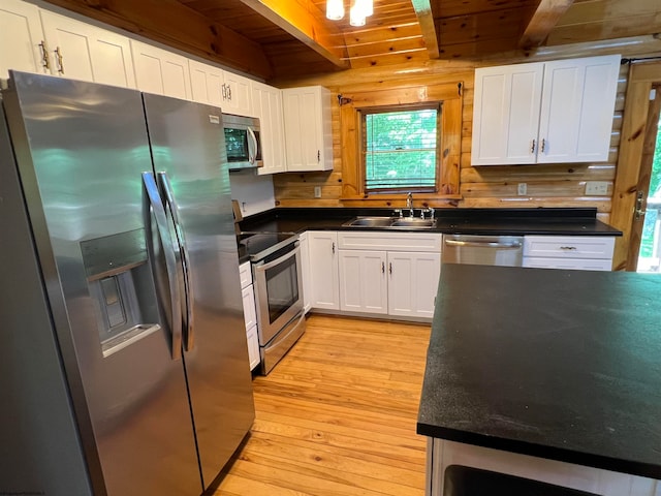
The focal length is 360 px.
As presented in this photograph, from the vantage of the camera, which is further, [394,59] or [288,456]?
[394,59]

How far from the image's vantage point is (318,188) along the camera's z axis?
153 inches

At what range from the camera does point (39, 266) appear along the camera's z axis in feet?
3.33

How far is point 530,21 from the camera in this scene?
249 centimetres

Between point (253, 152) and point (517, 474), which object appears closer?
point (517, 474)

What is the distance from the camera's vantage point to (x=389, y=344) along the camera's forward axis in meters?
3.03

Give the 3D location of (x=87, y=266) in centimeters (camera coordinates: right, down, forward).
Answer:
(-74, 6, 111)

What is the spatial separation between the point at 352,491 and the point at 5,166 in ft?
5.95

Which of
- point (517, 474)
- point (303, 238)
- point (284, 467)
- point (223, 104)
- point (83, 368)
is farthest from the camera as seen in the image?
point (303, 238)

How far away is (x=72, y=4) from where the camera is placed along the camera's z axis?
6.04 feet

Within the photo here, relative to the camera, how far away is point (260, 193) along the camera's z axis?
12.4 feet

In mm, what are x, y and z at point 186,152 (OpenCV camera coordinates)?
(-604, -400, 1522)

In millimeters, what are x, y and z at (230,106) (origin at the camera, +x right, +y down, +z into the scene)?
(-750, -1060, 2732)

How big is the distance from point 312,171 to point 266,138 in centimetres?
58

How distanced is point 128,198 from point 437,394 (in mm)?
1143

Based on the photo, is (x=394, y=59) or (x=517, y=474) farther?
(x=394, y=59)

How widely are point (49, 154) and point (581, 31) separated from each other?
3656 millimetres

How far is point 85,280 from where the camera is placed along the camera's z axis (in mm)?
1100

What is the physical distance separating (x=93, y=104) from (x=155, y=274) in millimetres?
592

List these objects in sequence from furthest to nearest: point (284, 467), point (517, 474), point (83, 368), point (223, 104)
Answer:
1. point (223, 104)
2. point (284, 467)
3. point (83, 368)
4. point (517, 474)

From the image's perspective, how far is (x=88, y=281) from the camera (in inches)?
43.9

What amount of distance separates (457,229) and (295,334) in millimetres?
1604

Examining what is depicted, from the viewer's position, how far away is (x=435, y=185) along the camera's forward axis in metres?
3.55
